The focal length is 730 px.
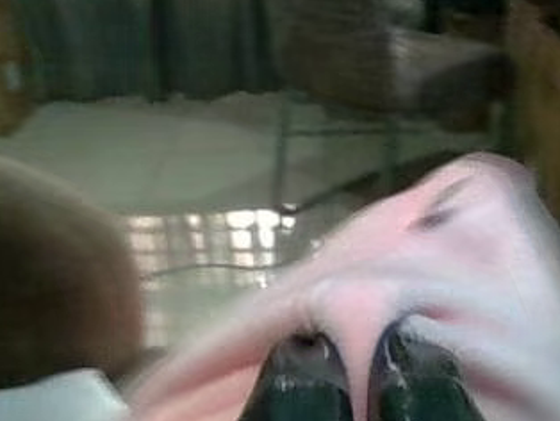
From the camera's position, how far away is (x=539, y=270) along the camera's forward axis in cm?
14.0

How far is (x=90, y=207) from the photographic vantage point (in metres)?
0.814

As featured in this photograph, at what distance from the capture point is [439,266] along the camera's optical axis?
12.8 centimetres

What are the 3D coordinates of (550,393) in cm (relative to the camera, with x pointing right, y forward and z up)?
(4.2, 11.1, -2.9)

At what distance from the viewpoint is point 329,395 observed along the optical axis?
0.075 meters

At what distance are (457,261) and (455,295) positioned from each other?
0.053 feet

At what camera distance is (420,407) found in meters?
0.072

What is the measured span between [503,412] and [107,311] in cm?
72.3

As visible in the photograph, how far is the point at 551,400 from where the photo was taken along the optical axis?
11.0 cm

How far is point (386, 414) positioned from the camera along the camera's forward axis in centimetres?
7.4

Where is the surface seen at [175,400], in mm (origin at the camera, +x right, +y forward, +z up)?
(-16, 111, -29)

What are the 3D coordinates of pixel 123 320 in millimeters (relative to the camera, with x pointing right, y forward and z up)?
(-174, 806, -123)

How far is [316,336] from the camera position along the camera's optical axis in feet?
0.312

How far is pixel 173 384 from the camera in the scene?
113mm
